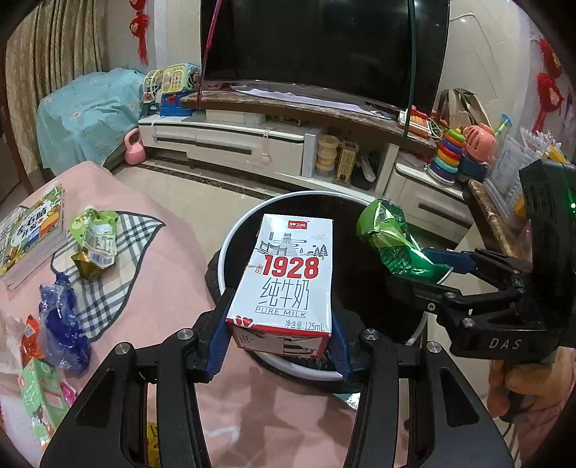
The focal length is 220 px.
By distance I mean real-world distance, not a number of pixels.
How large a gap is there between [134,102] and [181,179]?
0.717 meters

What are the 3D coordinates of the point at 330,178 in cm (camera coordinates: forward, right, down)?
(100.2, 25.2, -27.3)

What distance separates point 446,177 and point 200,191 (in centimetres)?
116.9

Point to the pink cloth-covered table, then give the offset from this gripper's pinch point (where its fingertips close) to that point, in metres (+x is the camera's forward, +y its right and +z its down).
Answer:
[162, 273], offset (0.067, -0.113, 0.002)

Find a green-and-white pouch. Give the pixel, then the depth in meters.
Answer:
(94, 234), 0.198 meters

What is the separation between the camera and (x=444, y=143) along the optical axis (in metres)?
0.646

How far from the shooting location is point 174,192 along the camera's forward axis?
110.1 cm

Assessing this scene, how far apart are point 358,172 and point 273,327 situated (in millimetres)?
1080

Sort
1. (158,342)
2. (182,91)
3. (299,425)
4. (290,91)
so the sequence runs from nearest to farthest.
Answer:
1. (299,425)
2. (158,342)
3. (290,91)
4. (182,91)

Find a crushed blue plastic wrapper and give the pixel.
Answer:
[61,324]

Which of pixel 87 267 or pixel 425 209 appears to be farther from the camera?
pixel 425 209

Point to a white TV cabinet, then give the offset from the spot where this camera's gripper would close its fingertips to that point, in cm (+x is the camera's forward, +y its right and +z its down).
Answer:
(230, 143), offset (88.6, -22.9, -49.4)

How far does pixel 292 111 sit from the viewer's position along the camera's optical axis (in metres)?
0.819

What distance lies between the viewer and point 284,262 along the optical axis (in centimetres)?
11.7

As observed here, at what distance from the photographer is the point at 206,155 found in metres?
1.129

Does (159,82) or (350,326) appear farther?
(159,82)

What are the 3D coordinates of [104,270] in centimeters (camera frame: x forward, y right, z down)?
(19.2, -19.4, 3.8)

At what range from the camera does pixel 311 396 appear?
0.442ft

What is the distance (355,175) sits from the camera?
1.011 m

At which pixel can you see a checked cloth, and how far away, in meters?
(115, 288), 0.181 meters

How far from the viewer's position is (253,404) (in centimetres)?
12.5

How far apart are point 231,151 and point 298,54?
23.62 inches
